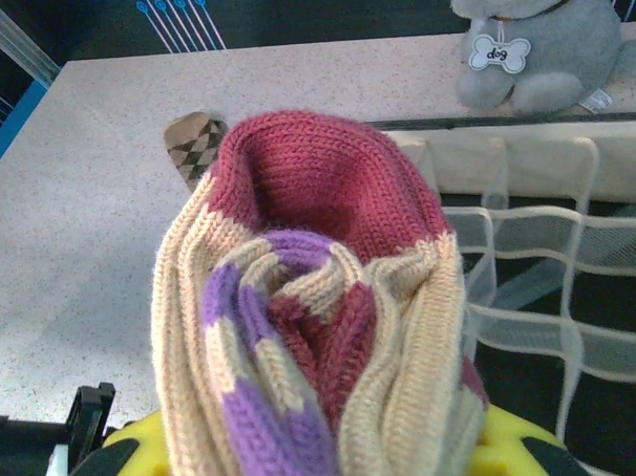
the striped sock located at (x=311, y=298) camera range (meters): 0.072
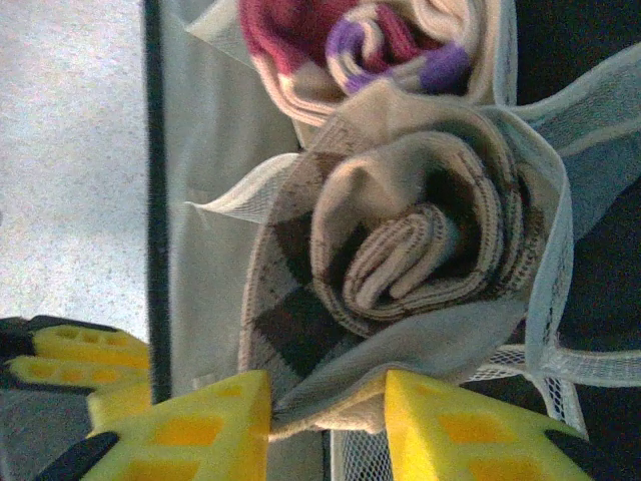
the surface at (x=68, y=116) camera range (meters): 0.412
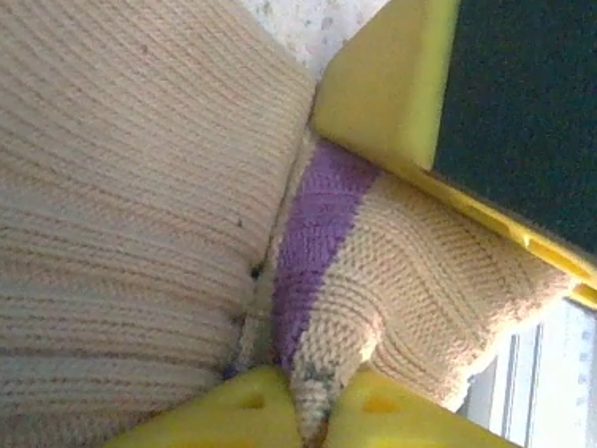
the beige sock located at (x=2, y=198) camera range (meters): 0.080
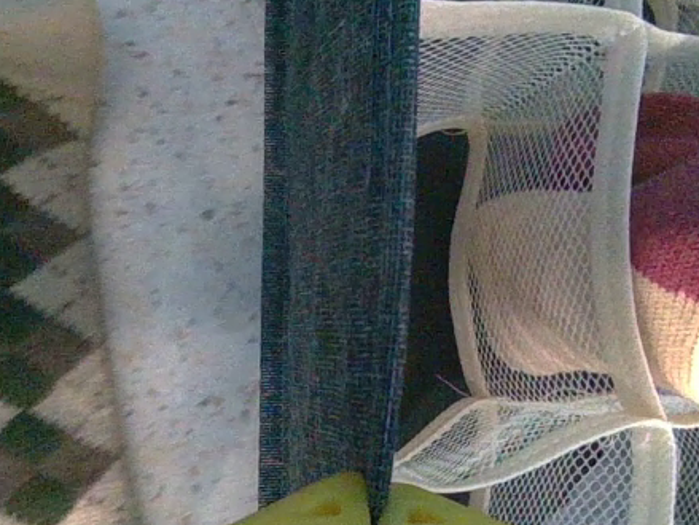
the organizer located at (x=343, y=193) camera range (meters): 0.104
